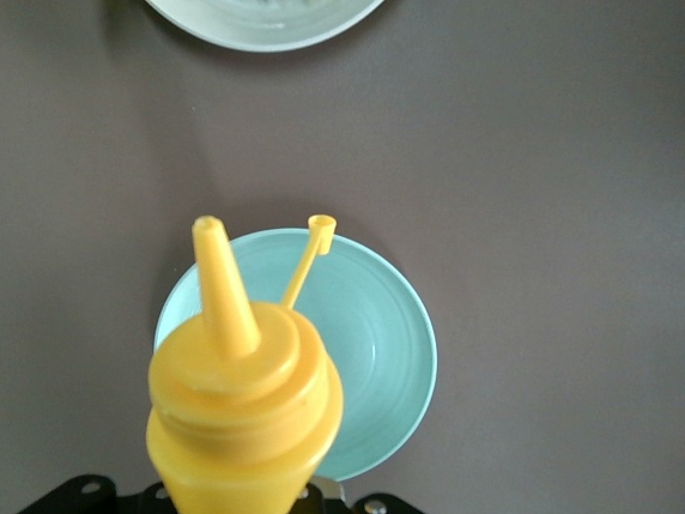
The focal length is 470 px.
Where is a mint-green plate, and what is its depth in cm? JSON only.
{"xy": [381, 360], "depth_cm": 34.1}
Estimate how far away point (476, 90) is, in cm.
29.5
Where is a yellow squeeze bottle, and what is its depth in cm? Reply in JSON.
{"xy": [237, 415], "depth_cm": 8.9}
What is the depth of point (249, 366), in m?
0.094
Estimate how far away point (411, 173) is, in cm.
31.1
